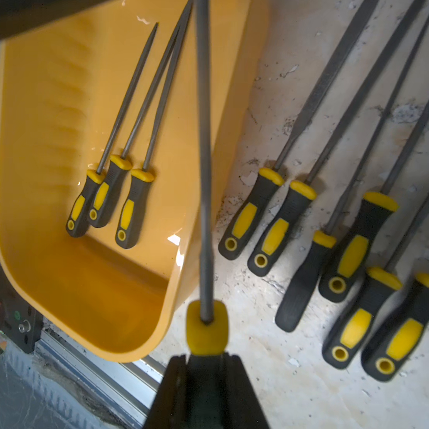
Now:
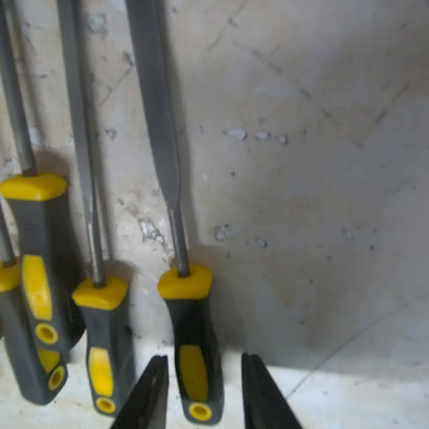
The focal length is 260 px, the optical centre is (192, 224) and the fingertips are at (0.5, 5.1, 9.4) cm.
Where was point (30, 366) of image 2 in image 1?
[301, 300]
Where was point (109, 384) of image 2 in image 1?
[357, 340]
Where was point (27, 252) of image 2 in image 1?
[360, 234]
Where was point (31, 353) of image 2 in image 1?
[308, 292]
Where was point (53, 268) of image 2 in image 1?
[367, 249]
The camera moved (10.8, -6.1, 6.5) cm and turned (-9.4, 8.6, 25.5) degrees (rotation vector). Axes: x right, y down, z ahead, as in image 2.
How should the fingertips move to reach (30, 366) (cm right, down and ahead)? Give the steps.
In image 1: (301, 300)
Lens distortion: small
Corrected for the turn = (301, 300) rotated by (9.4, -8.6, -25.5) degrees = (268, 212)
Shift in x = 268 − 30 = 238 px
Pixels from centre = 268 − 192 = 76 px
Depth = (focal length × move right − pixels from centre × move ahead) ÷ shift = (260 × 10.8 − 76 × 6.5) ÷ 238 = (2808 − 494) ÷ 238 = 2314 ÷ 238 = 9.7 cm
Right of the camera ≈ -6.1 cm
Down from the camera ≈ 5.0 cm
Offset = (right, down, depth) − fingertips = (-6.1, 5.0, 9.7) − (0.5, 5.1, 9.4) = (-6.6, -0.1, 0.3) cm
Would the fingertips close on that exact spot? no
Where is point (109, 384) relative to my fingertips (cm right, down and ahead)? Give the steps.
In image 1: (357, 340)
Lens distortion: small
Corrected for the turn = (357, 340) rotated by (9.4, -8.6, -25.5) degrees = (324, 223)
Shift in x = 324 − 109 = 215 px
Pixels from centre = 324 − 192 = 132 px
Depth = (focal length × move right − pixels from centre × move ahead) ÷ shift = (260 × 10.8 − 132 × 6.5) ÷ 215 = (2808 − 858) ÷ 215 = 1950 ÷ 215 = 9.1 cm
Right of the camera ≈ -2.9 cm
Down from the camera ≈ 5.2 cm
Offset = (right, down, depth) − fingertips = (-2.9, 5.2, 9.1) − (0.5, 5.1, 9.4) = (-3.4, 0.1, -0.3) cm
Would the fingertips close on that exact spot? maybe
